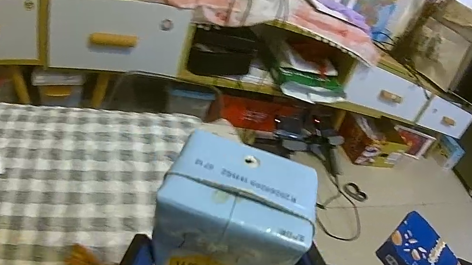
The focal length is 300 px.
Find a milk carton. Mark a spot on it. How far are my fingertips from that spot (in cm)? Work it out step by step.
Where the fingertips would meet: pixel (220, 243), depth ~ 13.1 cm
Milk carton: pixel (233, 221), depth ~ 8.2 cm
Ahead = object depth - fingertip depth = 8.2 - 13.1 = -4.9 cm
Right of the fingertips ~ 0.4 cm
Down from the fingertips ~ -2.0 cm
Straight-line distance = sqrt(ahead**2 + right**2 + down**2) = sqrt((-4.9)**2 + 0.4**2 + (-2.0)**2) = 5.3 cm
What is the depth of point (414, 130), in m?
1.185
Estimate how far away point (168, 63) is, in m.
0.734
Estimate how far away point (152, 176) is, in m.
0.341
